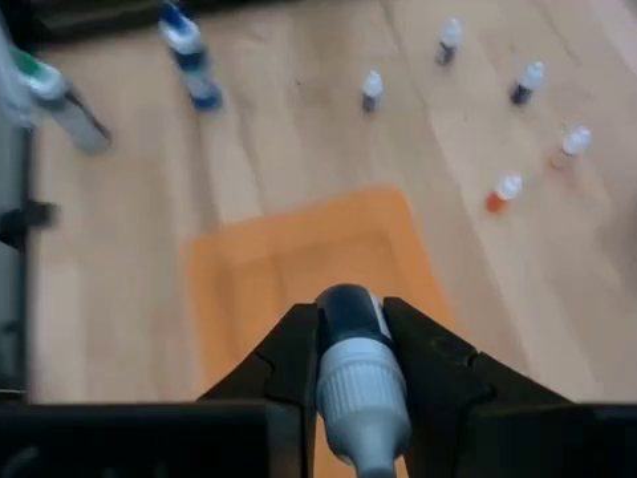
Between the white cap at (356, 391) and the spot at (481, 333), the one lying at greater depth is the spot at (481, 333).
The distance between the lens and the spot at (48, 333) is 379 millimetres.
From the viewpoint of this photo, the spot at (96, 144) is 450 millimetres away.
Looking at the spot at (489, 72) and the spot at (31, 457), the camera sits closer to the spot at (31, 457).
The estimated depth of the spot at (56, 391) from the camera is 359 millimetres.
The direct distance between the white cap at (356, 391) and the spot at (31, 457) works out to 52 millimetres.
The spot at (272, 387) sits 62 millimetres from the camera.
